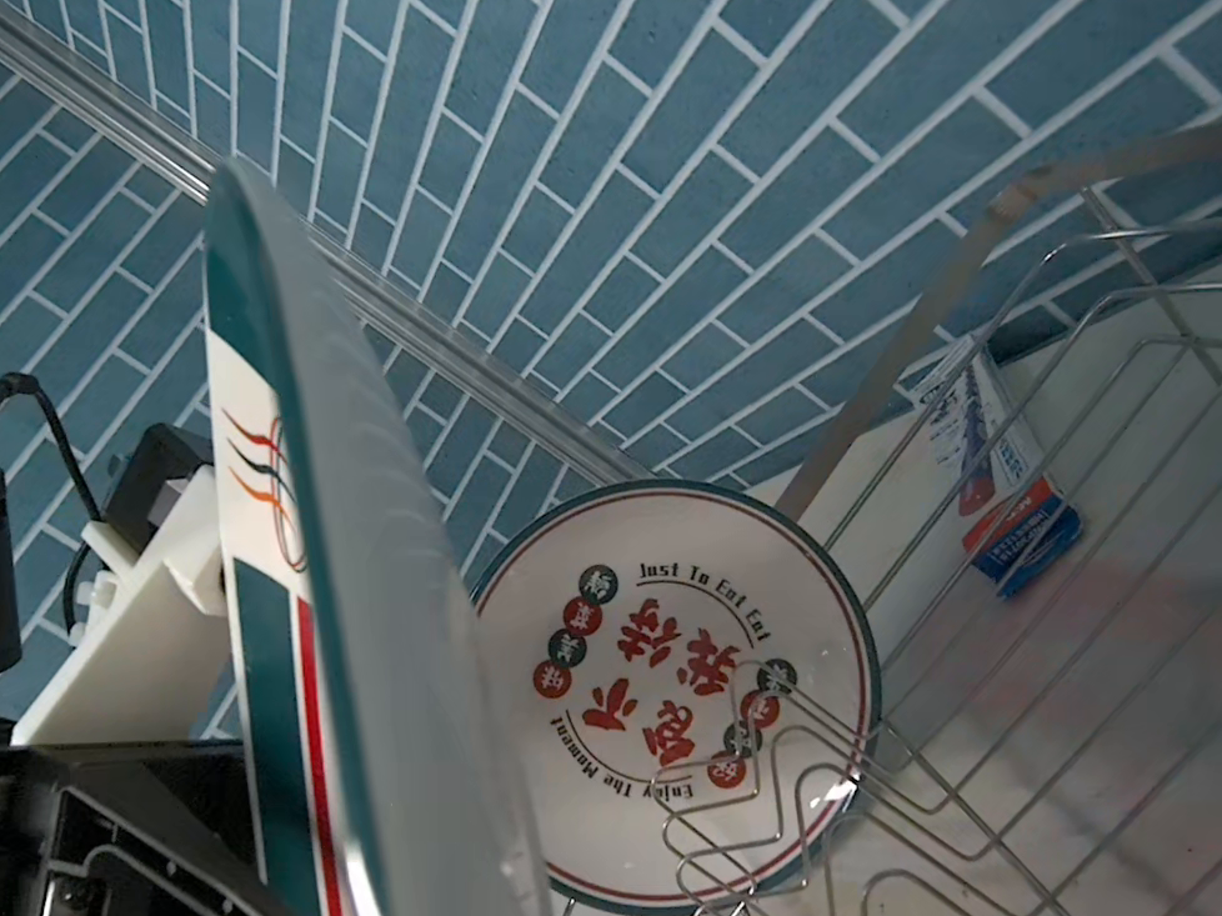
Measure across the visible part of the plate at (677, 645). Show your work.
Physical size: about 18.5 cm
Opposite edges: (619, 486), (754, 889)
Size in the image = sqrt((754 - 619)^2 + (889 - 486)^2) = 425 px
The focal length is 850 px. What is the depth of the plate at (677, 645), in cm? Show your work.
Distance from the camera = focal length * physical size / size in the image = 850 * 18.5 / 425 = 37.0 cm
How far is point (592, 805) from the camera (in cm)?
41.0
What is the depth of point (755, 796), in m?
0.400
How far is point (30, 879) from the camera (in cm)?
17.9
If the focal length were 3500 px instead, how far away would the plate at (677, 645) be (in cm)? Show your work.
Distance from the camera = focal length * physical size / size in the image = 3500 * 18.5 / 425 = 152.4 cm
